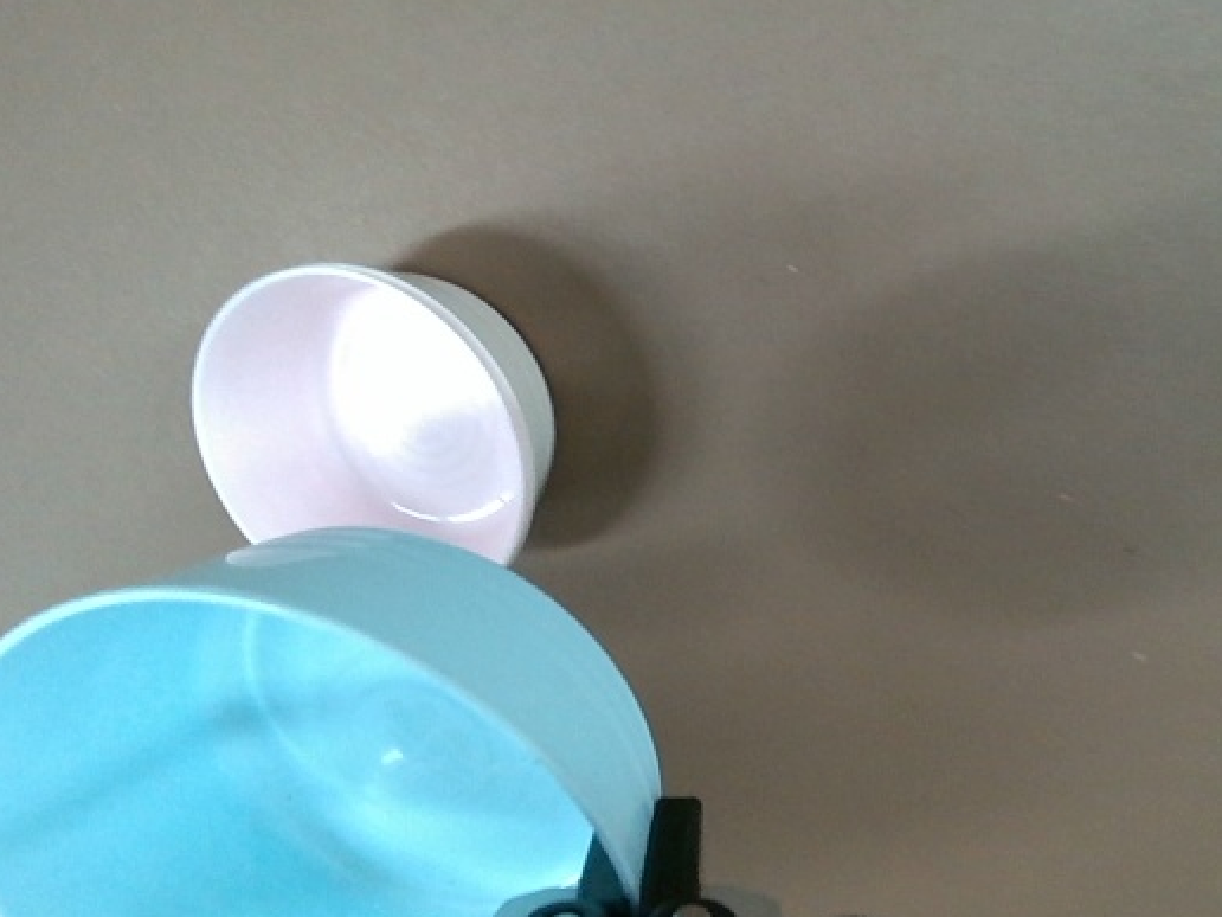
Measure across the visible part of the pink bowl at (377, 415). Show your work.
True size ≈ 11.4 cm
Opposite edges: (193, 393), (551, 425)
Size in pixels = √((551 - 193)² + (425 - 393)²) = 359 px
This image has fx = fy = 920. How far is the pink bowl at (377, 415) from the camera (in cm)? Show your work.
Distance from the camera = focal length × true size / size in pixels = 920 × 11.4 / 359 = 29.2 cm
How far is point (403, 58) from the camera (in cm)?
29.2
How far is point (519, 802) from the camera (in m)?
0.185
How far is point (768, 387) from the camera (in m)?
0.303
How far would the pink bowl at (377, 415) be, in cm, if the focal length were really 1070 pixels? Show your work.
Distance from the camera = focal length × true size / size in pixels = 1070 × 11.4 / 359 = 34.0 cm
